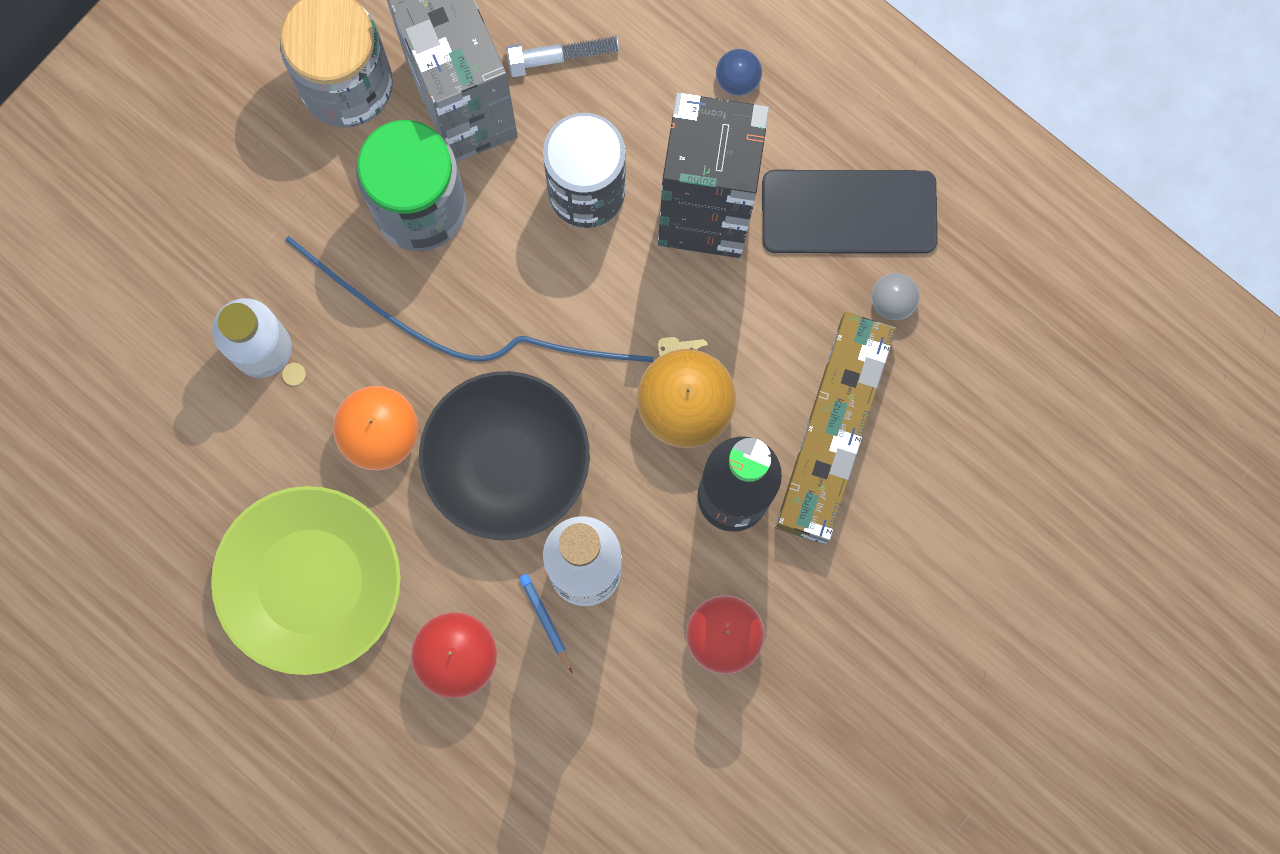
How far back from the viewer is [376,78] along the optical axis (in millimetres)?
1659

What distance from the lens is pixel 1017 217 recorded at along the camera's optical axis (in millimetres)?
1723

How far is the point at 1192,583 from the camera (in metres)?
1.676

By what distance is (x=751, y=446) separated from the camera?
1.457 metres

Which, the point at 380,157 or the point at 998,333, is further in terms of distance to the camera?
the point at 998,333

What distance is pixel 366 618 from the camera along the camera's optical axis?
5.425ft

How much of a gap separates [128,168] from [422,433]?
1.161 feet

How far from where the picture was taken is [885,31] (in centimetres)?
174.7

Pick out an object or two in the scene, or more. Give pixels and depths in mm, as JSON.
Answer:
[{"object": "bottle", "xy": [251, 337], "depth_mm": 1602}]

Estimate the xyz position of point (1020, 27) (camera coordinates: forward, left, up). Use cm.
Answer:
(254.7, -48.3, 50.8)

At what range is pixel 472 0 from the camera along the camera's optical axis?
1.572m

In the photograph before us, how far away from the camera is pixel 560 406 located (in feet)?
5.468

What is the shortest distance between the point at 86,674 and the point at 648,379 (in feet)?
1.721

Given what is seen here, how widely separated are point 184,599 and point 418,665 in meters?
0.215

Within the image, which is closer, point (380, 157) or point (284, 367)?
point (380, 157)

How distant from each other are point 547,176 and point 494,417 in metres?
0.210

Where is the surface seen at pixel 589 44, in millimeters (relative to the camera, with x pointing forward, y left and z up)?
(1725, 43, 329)
